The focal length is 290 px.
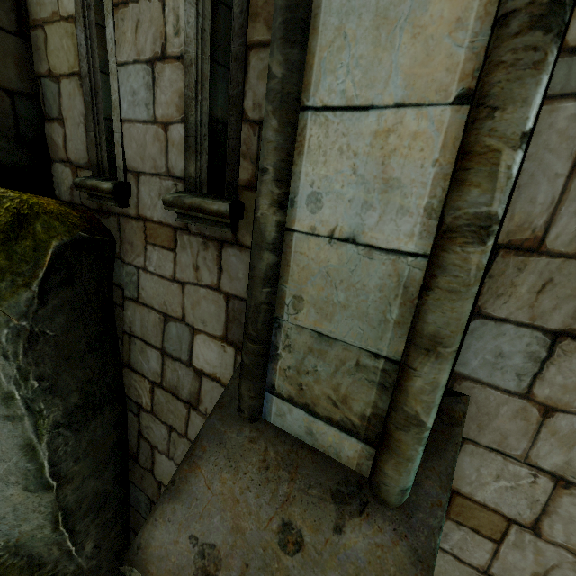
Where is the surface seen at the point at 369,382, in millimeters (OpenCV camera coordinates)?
(241, 279, 854)

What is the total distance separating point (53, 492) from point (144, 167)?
88.5 inches

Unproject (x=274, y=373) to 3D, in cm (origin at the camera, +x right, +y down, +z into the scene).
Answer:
(-5, 31, 104)

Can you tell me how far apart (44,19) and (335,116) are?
2.56 metres

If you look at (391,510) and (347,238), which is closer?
(347,238)

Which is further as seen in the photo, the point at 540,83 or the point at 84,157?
the point at 84,157

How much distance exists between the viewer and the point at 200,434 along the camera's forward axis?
3.78ft

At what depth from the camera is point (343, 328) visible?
0.85m

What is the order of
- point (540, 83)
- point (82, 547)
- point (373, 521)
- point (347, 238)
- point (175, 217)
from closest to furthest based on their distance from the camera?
1. point (540, 83)
2. point (347, 238)
3. point (373, 521)
4. point (175, 217)
5. point (82, 547)

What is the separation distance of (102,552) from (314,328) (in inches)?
128

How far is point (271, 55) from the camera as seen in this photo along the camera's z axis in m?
0.75

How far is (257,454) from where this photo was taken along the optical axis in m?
1.05

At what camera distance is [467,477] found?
3.90 ft

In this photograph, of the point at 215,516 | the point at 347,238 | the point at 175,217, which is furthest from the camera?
the point at 175,217

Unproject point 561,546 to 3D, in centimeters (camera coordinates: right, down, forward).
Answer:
(101, 96, 107)

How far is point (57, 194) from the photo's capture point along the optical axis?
242 cm

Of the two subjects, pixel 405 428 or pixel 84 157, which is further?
pixel 84 157

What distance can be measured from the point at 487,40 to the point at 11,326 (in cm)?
235

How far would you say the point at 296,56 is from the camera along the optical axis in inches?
28.3

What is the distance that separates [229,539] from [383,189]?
1.16m

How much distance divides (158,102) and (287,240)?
1365 millimetres

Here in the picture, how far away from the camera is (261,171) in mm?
841

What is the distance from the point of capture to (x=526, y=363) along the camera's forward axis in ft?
3.36
